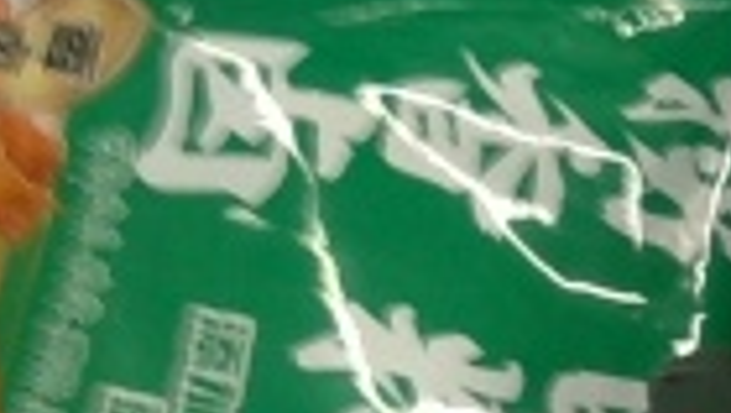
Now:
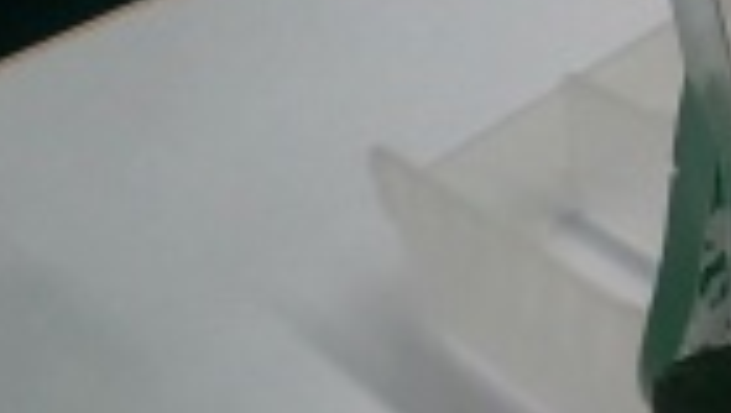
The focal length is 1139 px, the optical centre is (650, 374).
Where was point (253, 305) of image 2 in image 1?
out of view
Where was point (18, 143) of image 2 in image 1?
out of view
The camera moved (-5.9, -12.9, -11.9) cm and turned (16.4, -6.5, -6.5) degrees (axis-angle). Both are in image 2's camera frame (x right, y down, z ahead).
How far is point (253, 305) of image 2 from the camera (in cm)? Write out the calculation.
In image 1: out of view, so can't triangulate
Depth: about 42.2 cm
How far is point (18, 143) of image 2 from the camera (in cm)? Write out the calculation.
In image 1: out of view, so can't triangulate
Depth: about 48.5 cm
